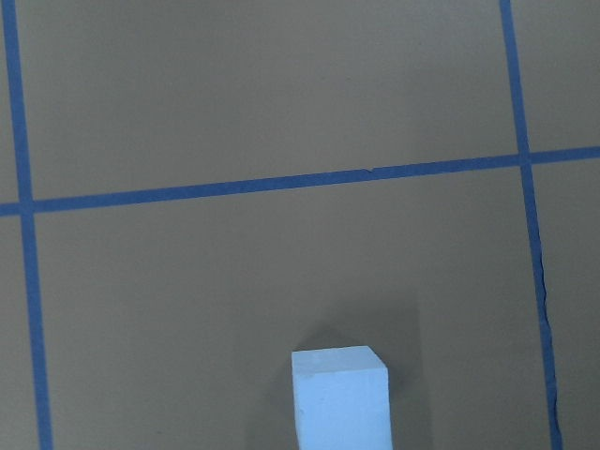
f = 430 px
the spot at (131,253) depth: 34.0 centimetres
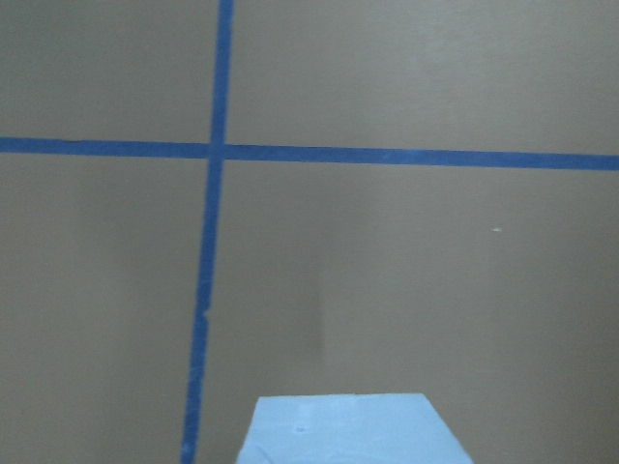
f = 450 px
the spot at (122,41) depth: 29.5 centimetres
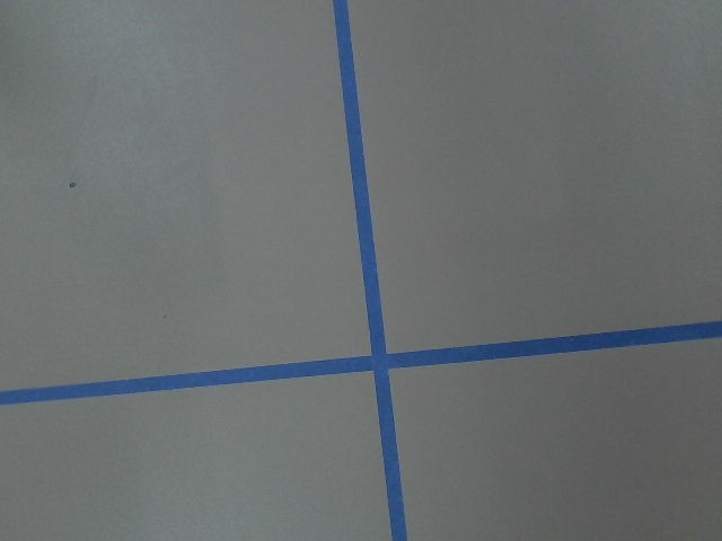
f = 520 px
the spot at (637,186) depth: 33.4 centimetres
